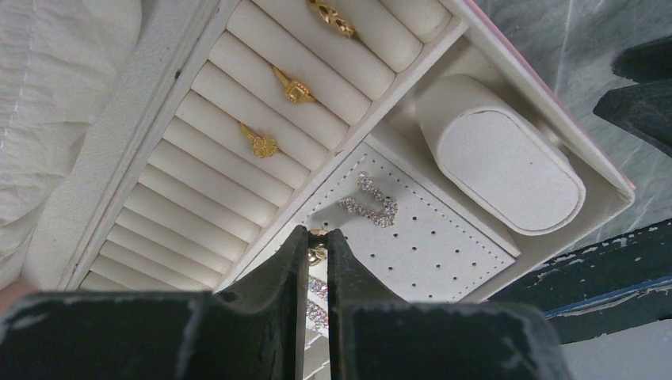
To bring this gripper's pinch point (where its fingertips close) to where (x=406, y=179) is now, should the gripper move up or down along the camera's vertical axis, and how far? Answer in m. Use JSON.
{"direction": "up", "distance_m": 0.023}

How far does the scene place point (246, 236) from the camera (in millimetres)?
169

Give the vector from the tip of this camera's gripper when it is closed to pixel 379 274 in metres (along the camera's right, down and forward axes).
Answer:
(0.028, 0.023, 0.021)

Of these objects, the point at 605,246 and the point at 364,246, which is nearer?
the point at 364,246

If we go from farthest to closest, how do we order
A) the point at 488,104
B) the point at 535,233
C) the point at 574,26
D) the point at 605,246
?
the point at 605,246, the point at 574,26, the point at 535,233, the point at 488,104

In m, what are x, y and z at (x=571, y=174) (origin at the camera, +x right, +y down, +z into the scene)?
(0.090, -0.007, 0.129)

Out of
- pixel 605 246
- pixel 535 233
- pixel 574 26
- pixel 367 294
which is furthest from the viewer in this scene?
pixel 605 246

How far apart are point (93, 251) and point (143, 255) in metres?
0.022

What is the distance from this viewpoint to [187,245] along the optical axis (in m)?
0.173

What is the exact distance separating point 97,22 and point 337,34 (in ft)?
0.235

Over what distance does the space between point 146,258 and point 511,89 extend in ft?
0.637

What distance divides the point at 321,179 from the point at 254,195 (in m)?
0.035

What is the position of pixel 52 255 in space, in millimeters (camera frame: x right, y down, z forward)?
(-135, 30, 161)

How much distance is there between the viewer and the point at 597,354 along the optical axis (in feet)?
1.079

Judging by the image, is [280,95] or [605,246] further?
[605,246]

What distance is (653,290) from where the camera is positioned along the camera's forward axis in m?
0.278

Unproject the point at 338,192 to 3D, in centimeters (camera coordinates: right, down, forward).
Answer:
(0.2, 0.0, 14.7)

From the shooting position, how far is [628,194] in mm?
133

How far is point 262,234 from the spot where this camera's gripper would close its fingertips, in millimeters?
30

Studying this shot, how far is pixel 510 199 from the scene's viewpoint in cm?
13.6

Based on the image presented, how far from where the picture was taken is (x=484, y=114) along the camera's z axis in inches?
4.61

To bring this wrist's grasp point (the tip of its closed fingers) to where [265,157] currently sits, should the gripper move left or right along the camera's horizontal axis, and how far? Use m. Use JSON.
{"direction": "left", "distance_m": 0.023}

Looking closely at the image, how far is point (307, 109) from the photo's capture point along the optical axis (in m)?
0.135

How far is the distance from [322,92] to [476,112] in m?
0.056

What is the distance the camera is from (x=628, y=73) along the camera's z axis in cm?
18.4

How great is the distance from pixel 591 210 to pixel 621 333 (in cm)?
25.9

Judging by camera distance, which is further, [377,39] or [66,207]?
[66,207]
